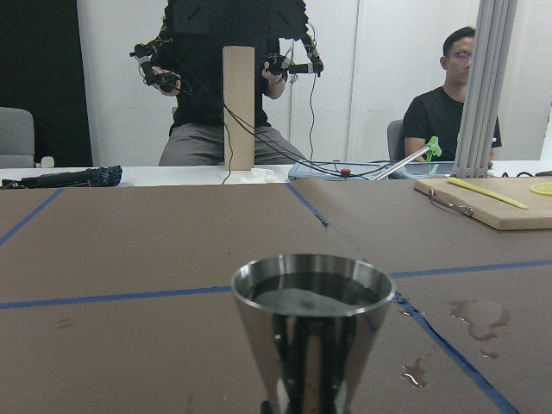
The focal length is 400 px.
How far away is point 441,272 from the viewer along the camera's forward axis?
42.8 cm

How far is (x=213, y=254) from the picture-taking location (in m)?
0.454

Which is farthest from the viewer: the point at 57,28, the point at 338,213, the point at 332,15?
the point at 332,15

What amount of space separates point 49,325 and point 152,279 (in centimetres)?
9.9

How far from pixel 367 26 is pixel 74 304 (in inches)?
106.56

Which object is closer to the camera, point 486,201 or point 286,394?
point 286,394

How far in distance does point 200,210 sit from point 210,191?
0.112 metres

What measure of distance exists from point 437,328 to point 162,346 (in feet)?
0.718

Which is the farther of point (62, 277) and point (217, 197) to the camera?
point (217, 197)

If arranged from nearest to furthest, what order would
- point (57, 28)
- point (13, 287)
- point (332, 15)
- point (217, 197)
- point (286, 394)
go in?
point (286, 394), point (13, 287), point (217, 197), point (57, 28), point (332, 15)

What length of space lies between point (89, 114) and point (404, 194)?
7.138ft

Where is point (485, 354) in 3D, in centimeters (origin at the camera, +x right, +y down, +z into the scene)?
(15.5, 10.8, 29.8)

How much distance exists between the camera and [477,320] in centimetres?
34.1

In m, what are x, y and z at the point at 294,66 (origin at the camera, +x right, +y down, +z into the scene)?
(0.062, -0.488, 1.375)

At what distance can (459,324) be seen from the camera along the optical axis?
13.19 inches

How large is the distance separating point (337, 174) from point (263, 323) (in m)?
1.035

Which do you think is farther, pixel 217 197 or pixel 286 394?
pixel 217 197

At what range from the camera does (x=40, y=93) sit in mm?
2163

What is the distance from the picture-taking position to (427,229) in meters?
0.552

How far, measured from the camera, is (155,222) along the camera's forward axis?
0.552 metres

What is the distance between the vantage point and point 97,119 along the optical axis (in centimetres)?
237.8

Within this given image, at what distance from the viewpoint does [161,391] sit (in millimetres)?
255

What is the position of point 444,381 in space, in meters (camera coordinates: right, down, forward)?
(0.113, 0.116, 0.270)
